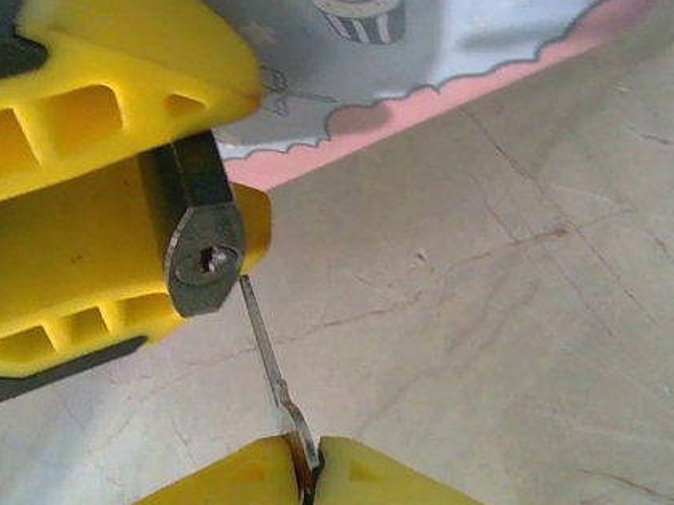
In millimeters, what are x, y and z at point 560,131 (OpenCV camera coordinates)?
(46, -25, 134)

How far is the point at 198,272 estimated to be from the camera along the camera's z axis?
0.09 metres

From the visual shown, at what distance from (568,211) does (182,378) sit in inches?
5.41

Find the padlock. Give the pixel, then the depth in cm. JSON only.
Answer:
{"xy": [201, 253], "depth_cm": 9.1}

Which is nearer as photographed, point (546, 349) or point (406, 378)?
point (546, 349)

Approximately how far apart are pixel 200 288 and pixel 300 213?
0.10 meters

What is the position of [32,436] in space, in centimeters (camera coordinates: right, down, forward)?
(-14.5, 8.8, 29.3)

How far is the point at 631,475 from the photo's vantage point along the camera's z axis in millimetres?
101

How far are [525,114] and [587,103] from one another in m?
0.01

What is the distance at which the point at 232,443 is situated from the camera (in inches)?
6.98

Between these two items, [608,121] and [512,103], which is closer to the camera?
[608,121]

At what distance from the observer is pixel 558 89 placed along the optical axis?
13.9 centimetres

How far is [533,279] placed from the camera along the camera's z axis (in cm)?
12.6

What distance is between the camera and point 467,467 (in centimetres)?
12.2

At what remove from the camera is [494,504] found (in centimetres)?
11.5

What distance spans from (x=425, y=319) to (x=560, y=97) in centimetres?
5.6

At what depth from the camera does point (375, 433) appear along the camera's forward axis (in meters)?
0.14

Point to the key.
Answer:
[266, 356]
